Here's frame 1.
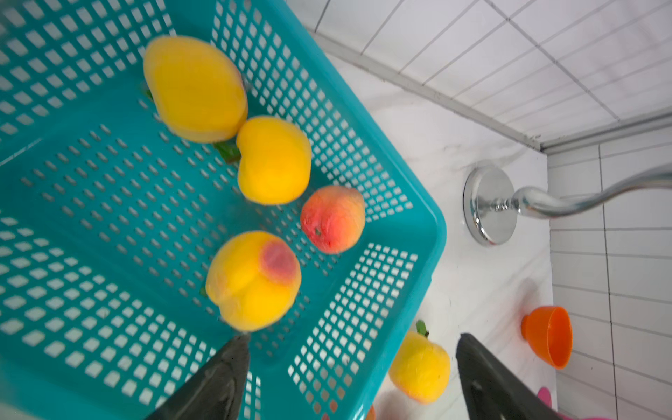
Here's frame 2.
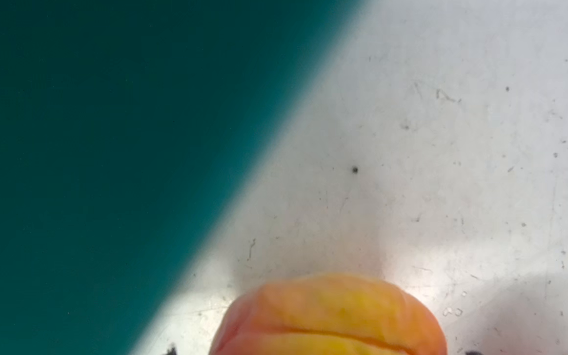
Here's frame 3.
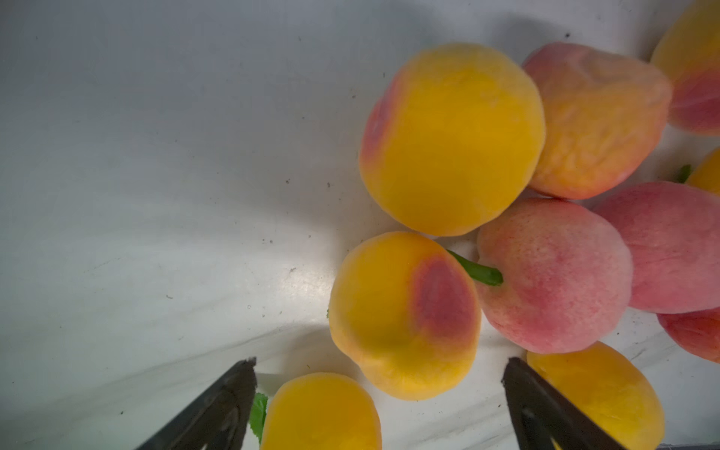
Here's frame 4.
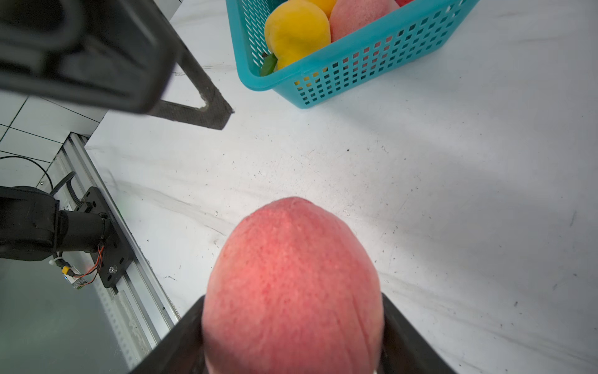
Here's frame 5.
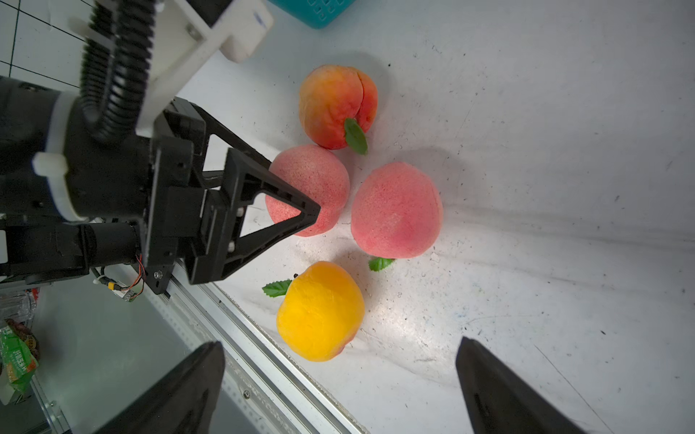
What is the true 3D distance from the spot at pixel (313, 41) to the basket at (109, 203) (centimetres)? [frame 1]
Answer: about 21.7 centimeters
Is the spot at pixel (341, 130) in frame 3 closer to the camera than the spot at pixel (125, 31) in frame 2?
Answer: no
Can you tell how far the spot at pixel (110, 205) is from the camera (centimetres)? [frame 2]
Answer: about 11.6 centimeters
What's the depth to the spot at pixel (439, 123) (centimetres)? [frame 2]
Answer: about 11.6 centimeters
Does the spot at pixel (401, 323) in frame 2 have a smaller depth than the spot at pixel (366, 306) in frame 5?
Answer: yes
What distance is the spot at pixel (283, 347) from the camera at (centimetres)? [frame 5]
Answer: about 29.0 centimeters
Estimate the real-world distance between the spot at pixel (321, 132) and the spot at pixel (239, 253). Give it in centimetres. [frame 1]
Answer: about 13.7 centimeters
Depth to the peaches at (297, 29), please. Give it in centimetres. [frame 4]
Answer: about 21.2 centimeters
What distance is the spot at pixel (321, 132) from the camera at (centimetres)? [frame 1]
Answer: about 24.7 centimeters
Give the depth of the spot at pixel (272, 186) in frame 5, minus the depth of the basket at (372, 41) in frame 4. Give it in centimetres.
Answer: -2.7 centimeters
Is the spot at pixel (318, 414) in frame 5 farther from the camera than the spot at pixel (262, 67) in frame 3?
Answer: yes
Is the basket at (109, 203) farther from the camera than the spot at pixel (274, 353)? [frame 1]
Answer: no
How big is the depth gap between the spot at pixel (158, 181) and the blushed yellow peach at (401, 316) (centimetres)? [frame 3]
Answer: about 3.3 centimeters
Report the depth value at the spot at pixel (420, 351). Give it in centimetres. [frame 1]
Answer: about 28.9 centimeters
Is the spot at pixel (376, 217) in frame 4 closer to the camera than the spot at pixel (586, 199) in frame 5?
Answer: no
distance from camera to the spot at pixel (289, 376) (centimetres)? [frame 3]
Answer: about 18.2 centimeters
